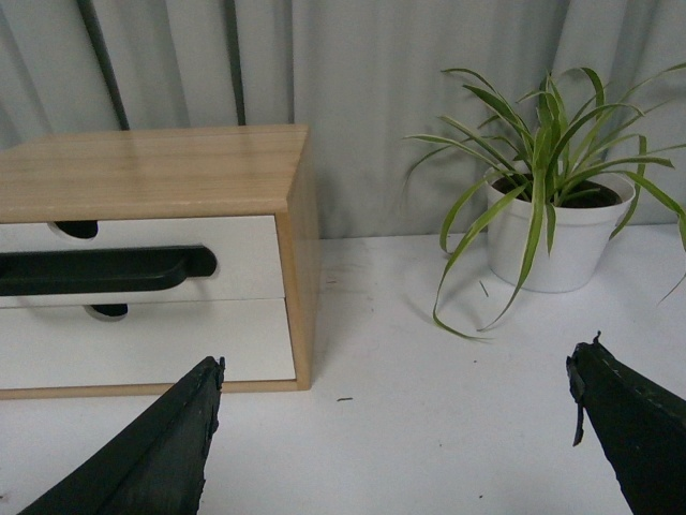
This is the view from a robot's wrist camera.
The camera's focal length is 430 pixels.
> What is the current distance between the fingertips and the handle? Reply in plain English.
About 11.6 in straight-line.
